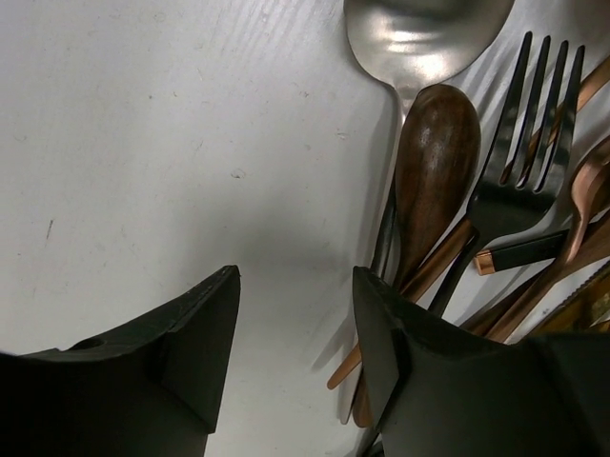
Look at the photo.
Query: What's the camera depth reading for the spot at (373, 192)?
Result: The spot at (373, 192) sits 143 millimeters from the camera.
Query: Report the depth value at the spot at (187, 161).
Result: The spot at (187, 161) appears at a camera distance of 139 millimeters.
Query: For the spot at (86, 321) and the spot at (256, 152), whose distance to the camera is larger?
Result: Between the spot at (86, 321) and the spot at (256, 152), the more distant from the lens is the spot at (86, 321).
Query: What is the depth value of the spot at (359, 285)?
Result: Along the camera's viewing axis, the spot at (359, 285) is 126 millimeters out.
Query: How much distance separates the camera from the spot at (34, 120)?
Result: The distance from the camera to the spot at (34, 120) is 133 millimeters.
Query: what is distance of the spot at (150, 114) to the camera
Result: The spot at (150, 114) lies at roughly 132 millimeters from the camera.
